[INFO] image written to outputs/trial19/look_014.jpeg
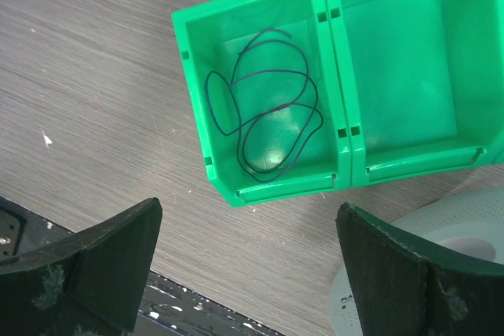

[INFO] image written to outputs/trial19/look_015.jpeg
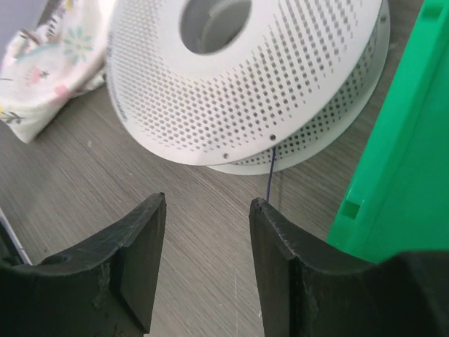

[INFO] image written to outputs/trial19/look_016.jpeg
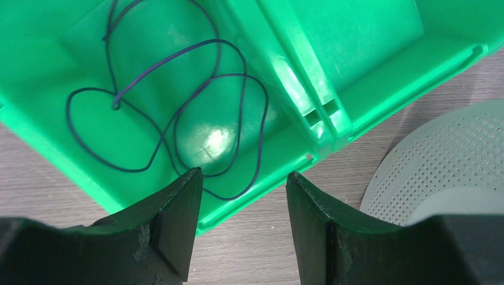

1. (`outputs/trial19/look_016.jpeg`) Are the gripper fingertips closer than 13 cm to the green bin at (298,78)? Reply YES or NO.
YES.
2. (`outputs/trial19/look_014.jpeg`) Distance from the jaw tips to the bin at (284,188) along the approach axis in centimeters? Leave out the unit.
9.4
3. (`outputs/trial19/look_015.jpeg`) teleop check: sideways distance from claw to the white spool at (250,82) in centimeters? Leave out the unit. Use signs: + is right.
+2.5
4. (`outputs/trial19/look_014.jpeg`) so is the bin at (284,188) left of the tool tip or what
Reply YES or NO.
NO.
